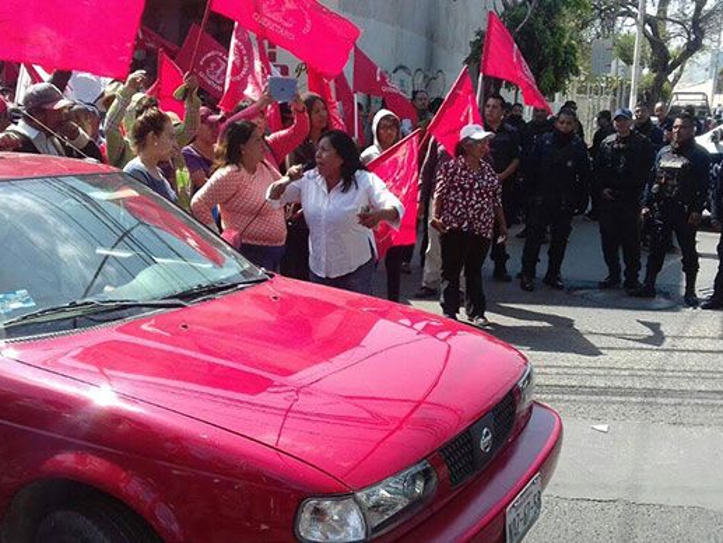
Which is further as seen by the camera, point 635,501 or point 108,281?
point 635,501

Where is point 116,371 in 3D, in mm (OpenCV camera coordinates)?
(-767, 313, 2590)

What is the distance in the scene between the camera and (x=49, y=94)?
562 centimetres

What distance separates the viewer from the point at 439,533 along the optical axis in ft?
8.19

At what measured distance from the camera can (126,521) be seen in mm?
2387

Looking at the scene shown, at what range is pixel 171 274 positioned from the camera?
11.3 feet

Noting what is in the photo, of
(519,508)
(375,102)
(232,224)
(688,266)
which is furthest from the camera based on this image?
(375,102)

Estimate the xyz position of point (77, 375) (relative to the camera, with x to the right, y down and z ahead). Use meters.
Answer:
(-0.88, 0.32, 2.55)

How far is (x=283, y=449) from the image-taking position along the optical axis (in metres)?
2.31

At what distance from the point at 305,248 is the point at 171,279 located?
10.5 feet

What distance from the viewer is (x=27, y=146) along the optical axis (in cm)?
537

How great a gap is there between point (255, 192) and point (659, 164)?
489cm

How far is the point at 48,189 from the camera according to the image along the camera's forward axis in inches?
137

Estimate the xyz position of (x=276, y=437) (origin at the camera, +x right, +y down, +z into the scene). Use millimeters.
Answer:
(-242, 469, 2352)

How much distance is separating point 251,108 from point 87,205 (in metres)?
3.21

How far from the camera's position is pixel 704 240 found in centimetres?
1272

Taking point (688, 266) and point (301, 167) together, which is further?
point (688, 266)

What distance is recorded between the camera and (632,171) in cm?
854

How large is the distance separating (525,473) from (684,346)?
4316mm

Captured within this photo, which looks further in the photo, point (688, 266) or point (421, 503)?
point (688, 266)

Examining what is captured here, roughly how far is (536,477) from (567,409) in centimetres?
239

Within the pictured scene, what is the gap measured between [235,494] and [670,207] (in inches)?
279

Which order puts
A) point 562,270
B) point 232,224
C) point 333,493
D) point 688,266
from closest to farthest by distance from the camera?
point 333,493, point 232,224, point 688,266, point 562,270
